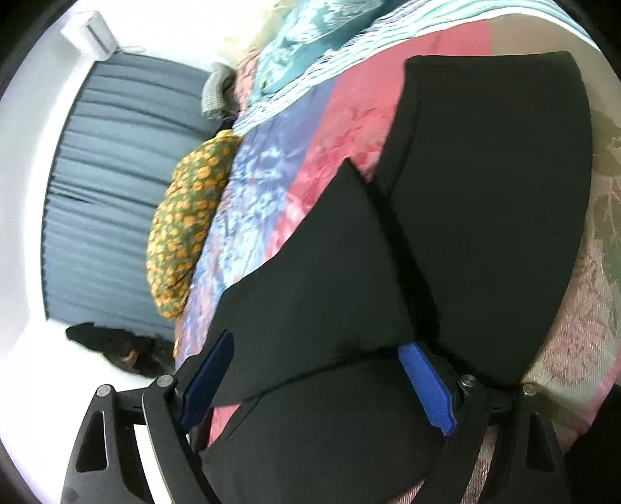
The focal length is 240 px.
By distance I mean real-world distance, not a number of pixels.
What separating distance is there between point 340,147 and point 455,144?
0.134 meters

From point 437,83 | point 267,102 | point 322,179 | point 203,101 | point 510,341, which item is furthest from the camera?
point 203,101

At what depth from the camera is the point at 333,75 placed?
0.932ft

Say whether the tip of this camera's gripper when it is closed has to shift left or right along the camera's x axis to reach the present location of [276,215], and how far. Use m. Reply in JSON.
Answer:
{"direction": "left", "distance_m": 0.056}

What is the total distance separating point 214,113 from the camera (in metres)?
1.649

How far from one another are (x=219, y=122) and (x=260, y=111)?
1588mm

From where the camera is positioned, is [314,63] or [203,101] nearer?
[314,63]

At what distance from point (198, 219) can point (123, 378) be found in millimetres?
2157

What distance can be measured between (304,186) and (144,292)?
8.311 feet

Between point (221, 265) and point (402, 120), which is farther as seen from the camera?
point (221, 265)

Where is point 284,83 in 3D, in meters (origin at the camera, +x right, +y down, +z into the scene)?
(-0.076, -0.485, 0.488)

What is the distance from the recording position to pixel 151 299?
6.917ft

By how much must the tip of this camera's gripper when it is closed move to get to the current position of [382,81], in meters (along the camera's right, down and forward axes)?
(0.069, -0.224, 0.049)

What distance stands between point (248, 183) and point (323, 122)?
32.5 cm

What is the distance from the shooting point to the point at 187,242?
874mm

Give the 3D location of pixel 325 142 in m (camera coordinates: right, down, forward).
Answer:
(0.015, -0.148, 0.255)

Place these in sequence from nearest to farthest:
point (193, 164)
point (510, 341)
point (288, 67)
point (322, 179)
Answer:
point (510, 341)
point (322, 179)
point (288, 67)
point (193, 164)

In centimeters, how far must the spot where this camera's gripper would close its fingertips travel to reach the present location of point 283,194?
25.4

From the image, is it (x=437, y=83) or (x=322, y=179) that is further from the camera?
(x=322, y=179)

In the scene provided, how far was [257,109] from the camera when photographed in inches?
29.55

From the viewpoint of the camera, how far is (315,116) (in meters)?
0.306

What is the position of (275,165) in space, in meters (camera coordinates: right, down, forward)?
(-0.071, -0.187, 0.410)

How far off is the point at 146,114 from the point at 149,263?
5.434ft

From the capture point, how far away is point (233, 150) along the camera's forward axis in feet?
2.621

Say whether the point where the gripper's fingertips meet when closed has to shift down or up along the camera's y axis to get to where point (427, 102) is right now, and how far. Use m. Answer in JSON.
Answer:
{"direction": "up", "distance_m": 0.157}

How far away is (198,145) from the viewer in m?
1.732

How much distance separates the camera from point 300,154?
1.046 feet
